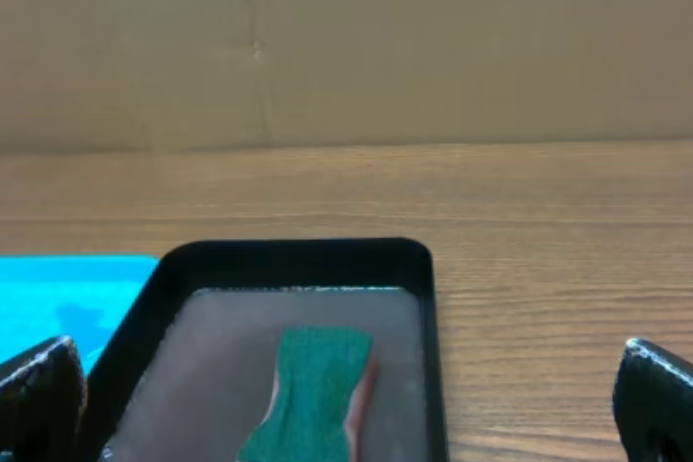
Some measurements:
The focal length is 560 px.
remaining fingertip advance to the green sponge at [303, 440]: 0.11 metres
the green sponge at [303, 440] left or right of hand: Left
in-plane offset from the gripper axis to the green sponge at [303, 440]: 0.02 metres to the left, then 0.16 metres down
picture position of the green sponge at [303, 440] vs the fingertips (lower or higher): Lower
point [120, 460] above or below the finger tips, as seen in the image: Below
